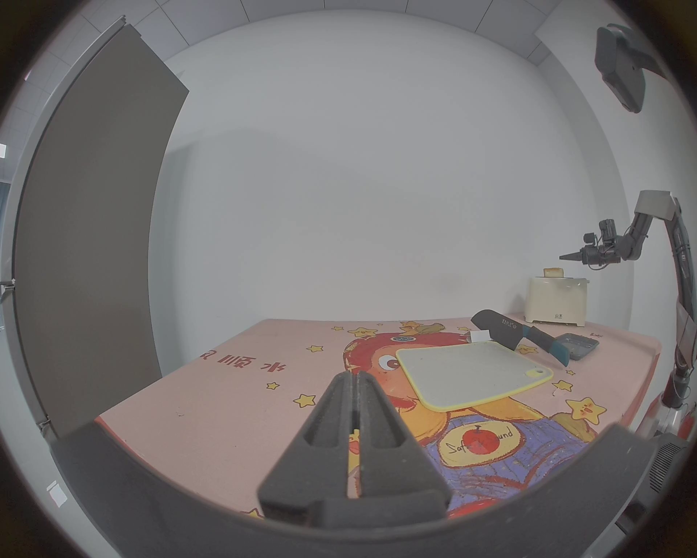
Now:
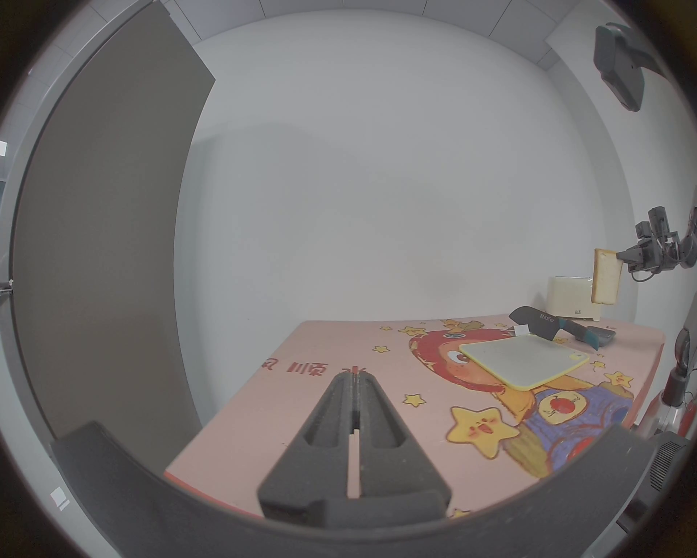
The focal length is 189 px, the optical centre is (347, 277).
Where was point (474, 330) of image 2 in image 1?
[429, 334]
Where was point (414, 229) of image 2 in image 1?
[373, 228]
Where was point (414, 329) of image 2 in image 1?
[365, 330]
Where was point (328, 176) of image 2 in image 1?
[289, 178]
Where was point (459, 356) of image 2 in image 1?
[389, 362]
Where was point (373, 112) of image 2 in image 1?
[338, 112]
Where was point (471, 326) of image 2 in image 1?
[430, 328]
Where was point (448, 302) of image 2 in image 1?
[410, 303]
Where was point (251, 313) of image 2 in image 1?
[219, 310]
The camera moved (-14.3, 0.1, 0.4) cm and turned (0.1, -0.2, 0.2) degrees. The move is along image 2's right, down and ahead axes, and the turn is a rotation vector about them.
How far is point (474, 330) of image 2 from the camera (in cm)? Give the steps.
Same point in image 1: (429, 334)
Lens distortion: too large to triangulate
Estimated depth: about 47.6 cm
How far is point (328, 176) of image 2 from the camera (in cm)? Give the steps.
Same point in image 1: (289, 178)
Lens distortion: too large to triangulate
Estimated depth: about 62.0 cm
